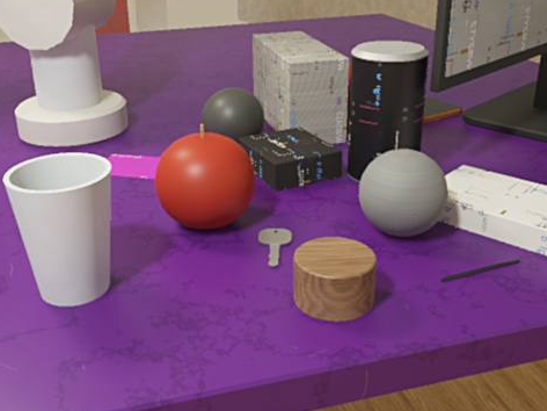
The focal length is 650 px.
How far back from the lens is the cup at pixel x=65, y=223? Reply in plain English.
Relative to the camera, the cup at pixel x=65, y=223 sits at a depth of 39.4 centimetres.

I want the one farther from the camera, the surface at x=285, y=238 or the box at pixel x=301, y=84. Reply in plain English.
Checking the surface at x=285, y=238 against the box at pixel x=301, y=84, the farther from the camera turns out to be the box at pixel x=301, y=84.

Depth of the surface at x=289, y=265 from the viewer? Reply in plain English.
The z-distance from the camera to the surface at x=289, y=265 is 47.2 centimetres.

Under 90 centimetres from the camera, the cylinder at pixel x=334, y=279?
yes

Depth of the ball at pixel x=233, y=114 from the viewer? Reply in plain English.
Looking through the camera, the ball at pixel x=233, y=114 is about 64.3 centimetres away.

